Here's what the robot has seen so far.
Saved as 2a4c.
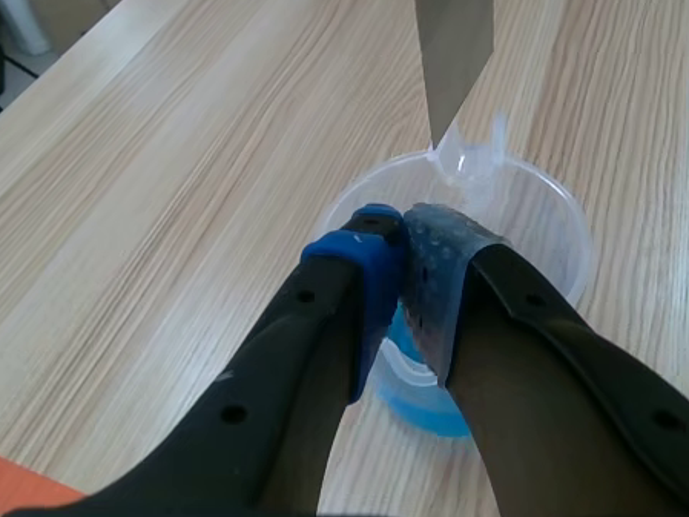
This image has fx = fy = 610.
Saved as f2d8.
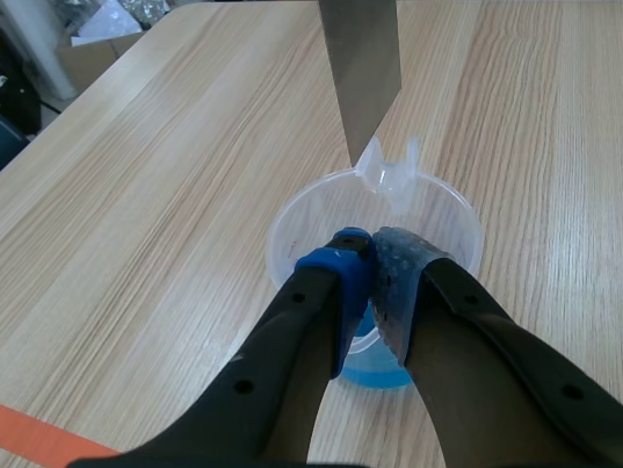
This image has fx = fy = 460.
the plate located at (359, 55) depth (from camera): 14.8 centimeters.
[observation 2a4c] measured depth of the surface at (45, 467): 27.5 centimeters.
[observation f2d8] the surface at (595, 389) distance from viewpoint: 6.7 centimeters.
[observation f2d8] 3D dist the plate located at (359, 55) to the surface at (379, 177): 9.5 centimeters.
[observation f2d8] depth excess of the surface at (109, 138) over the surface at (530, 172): 12.6 centimeters.
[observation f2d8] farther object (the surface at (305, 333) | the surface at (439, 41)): The surface at (439, 41).
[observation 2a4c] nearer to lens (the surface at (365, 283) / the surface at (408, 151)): The surface at (365, 283).
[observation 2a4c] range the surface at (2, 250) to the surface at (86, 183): 6.7 centimeters.
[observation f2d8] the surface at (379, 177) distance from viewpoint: 23.7 centimeters.
